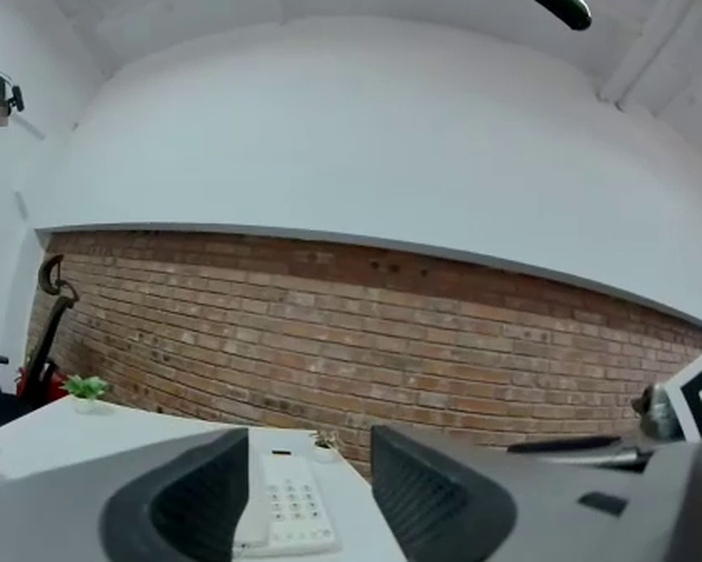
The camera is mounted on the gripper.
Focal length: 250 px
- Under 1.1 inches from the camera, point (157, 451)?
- No
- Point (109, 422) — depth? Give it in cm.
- 37.5 centimeters
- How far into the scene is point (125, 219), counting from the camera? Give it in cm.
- 89.8 centimeters
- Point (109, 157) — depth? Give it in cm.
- 102.9 centimeters
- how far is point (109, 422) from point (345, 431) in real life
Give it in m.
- 0.729 meters
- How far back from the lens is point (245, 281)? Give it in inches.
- 37.4 inches
